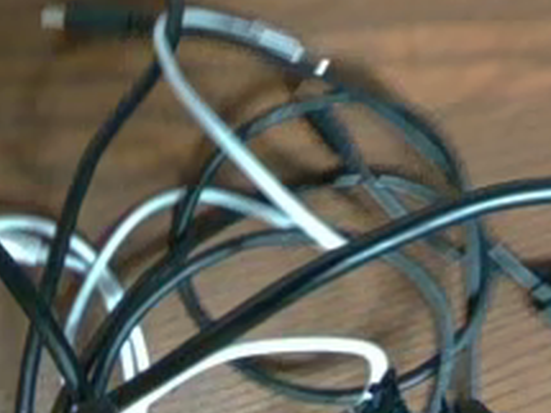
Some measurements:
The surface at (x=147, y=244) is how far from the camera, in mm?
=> 260 mm
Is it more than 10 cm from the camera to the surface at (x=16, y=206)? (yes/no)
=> yes
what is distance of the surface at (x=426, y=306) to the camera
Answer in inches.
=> 11.0 in
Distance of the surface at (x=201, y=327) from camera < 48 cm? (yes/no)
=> yes
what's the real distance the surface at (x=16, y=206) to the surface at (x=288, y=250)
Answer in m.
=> 0.085 m
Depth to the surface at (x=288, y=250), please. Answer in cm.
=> 27.1 cm
